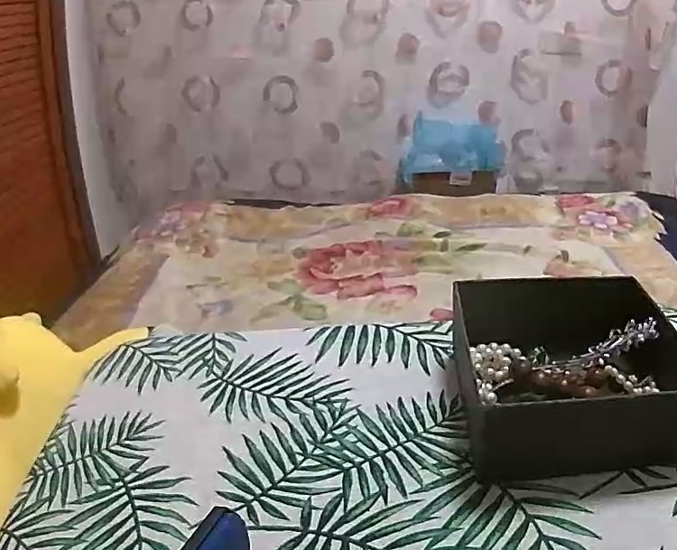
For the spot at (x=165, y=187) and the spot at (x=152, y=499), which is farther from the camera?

The spot at (x=165, y=187)

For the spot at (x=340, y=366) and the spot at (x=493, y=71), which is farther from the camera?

The spot at (x=493, y=71)

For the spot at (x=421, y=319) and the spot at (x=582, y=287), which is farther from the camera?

The spot at (x=421, y=319)

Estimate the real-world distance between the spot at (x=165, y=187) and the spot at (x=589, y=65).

1.751 meters

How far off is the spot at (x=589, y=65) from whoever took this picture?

1.883 meters

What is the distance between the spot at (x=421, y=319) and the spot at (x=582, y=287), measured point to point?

0.635 meters

